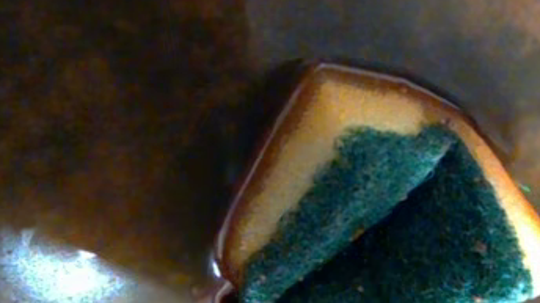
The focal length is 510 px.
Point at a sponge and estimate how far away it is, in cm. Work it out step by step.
Position in the image: (386, 242)
Endpoints: (228, 279), (488, 147)
Size in pixels = sqrt((488 - 228)^2 + (279 - 147)^2) = 292 px
Physical size: about 5.0 cm
Distance = focal length * physical size / size in pixels = 510 * 5.0 / 292 = 8.7 cm
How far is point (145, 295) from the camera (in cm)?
9.4
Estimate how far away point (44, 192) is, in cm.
7.7
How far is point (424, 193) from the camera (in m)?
0.087
